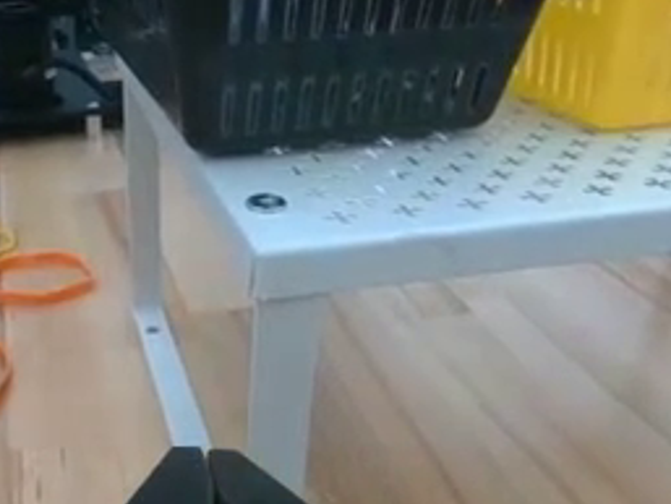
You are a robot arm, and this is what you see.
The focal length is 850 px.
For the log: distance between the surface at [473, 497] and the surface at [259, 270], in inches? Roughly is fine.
Approx. 7 in.
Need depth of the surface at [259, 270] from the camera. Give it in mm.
Approx. 183 mm.
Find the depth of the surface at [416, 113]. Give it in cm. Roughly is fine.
Approx. 24 cm.
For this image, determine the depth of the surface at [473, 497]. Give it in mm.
Approx. 320 mm.
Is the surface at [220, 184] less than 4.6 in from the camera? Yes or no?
No.
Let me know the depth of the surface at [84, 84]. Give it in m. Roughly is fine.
Approx. 0.69 m.
